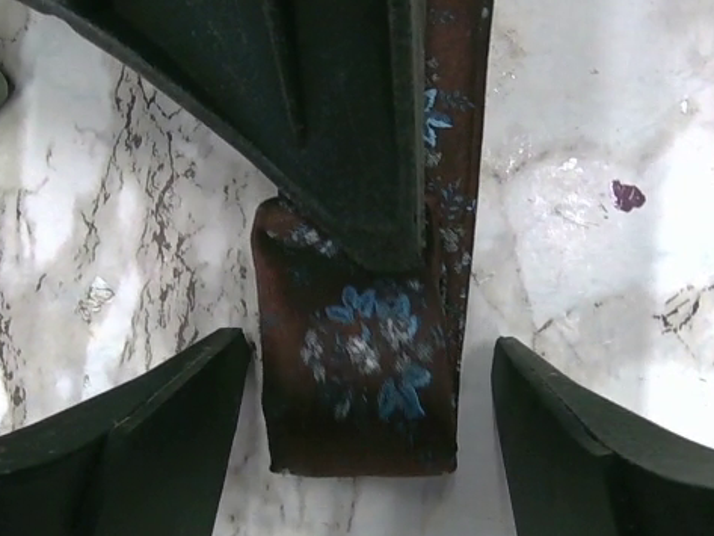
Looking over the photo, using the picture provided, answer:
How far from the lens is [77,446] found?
0.080 m

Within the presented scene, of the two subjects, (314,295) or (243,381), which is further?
(243,381)

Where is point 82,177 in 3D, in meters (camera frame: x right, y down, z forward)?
(-0.072, -0.024, 0.159)

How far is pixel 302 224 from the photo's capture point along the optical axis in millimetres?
127

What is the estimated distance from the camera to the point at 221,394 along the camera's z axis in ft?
0.430

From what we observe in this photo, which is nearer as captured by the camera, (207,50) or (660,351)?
(207,50)

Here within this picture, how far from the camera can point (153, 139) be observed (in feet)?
0.521

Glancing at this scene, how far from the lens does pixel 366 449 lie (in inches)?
4.95

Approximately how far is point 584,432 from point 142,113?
0.134m

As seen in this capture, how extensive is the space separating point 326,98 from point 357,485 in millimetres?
97

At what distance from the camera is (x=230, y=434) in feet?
0.452

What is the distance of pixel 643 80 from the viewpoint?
0.504 ft

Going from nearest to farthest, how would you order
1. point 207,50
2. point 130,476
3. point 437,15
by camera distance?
point 130,476
point 207,50
point 437,15

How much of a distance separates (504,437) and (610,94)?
0.094 meters

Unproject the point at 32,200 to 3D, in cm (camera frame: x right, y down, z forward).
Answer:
(-8.5, -1.8, 15.9)

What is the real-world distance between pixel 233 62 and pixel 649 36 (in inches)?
4.46

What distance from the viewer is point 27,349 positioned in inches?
6.19

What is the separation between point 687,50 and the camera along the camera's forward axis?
15.4 cm

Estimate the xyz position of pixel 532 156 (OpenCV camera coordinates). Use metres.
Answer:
(0.046, -0.029, 0.154)

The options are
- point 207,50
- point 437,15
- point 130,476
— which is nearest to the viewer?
point 130,476

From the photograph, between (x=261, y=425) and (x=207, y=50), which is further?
(x=261, y=425)

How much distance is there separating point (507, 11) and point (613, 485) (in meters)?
0.131

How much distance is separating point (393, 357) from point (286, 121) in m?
0.052
